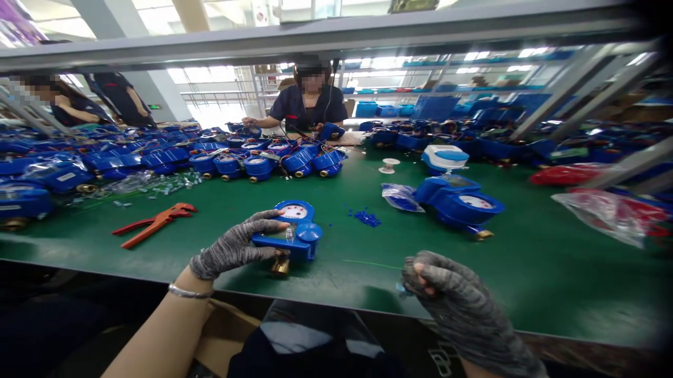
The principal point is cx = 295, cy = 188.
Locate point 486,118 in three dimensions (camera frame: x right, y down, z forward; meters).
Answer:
(0.914, -0.447, 0.781)

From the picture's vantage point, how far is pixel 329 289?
279mm

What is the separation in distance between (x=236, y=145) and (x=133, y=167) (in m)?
0.43

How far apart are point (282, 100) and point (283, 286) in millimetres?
1333

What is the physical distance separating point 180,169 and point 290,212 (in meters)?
0.64

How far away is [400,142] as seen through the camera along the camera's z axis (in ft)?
2.63

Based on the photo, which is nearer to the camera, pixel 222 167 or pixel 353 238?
pixel 353 238

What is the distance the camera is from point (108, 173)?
0.68 meters

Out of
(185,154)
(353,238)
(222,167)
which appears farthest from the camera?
(185,154)

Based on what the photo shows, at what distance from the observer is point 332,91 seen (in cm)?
115.4

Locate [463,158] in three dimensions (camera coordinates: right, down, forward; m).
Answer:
(0.545, -0.130, 0.533)

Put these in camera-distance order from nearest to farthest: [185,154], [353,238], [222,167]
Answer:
[353,238], [222,167], [185,154]

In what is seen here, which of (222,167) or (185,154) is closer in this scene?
(222,167)

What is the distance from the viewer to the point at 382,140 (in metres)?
0.84

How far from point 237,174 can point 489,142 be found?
104.9 cm

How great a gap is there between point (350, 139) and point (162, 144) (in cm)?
98.4

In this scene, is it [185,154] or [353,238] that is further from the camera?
[185,154]

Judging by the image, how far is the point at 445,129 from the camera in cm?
85.9

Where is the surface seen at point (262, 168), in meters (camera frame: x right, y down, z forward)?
(-0.120, -0.093, 0.561)

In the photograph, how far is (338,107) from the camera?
124.6cm

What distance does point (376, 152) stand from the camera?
2.841 feet

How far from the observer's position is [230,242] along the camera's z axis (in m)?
0.24

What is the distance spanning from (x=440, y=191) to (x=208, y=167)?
0.72 meters
